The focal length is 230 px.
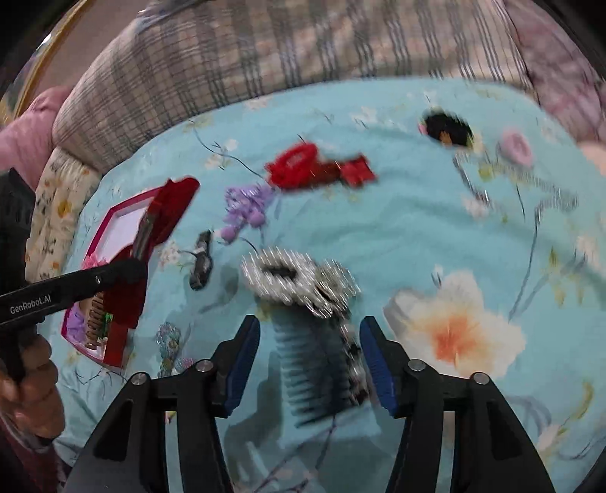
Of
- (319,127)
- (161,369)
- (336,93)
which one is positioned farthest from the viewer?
(336,93)

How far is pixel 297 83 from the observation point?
37.5cm

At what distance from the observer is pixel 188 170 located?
36.5 centimetres

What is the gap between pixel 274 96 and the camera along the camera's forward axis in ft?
1.245

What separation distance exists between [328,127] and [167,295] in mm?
313

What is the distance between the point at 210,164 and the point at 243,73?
21.7 centimetres

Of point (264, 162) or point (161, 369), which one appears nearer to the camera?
point (161, 369)

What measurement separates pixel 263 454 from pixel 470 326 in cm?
16.5

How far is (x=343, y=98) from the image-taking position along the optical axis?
0.325 m

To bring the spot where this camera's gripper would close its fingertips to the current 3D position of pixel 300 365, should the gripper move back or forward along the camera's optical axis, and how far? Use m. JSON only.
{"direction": "forward", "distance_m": 0.021}

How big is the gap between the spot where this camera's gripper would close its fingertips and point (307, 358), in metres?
0.039

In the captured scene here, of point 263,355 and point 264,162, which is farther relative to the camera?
point 264,162

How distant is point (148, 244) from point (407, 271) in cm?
20.2

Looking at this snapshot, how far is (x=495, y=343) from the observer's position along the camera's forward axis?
0.112 metres

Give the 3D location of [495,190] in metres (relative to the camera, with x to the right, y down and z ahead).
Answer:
(0.196, -0.071, 0.177)

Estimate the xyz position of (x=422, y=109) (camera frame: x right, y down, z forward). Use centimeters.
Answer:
(17.1, -22.3, 26.3)

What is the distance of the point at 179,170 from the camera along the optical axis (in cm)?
37.0

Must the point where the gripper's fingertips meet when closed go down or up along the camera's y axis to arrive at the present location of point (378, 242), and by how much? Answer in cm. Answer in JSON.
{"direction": "up", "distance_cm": 5.1}

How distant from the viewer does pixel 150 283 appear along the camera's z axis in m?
0.265

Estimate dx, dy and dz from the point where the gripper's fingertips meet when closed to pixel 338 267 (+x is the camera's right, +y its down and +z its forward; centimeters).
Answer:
(2.3, -3.0, 4.9)

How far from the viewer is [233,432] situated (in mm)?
129

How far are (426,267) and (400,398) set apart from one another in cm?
12.1

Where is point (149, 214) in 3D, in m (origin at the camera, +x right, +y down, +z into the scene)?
(-0.123, -0.035, 0.149)

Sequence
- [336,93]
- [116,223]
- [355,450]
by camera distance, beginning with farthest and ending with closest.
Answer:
[116,223] > [336,93] > [355,450]

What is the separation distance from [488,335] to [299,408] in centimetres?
13.7

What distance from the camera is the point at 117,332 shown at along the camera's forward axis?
0.208 m

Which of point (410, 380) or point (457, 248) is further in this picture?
point (457, 248)
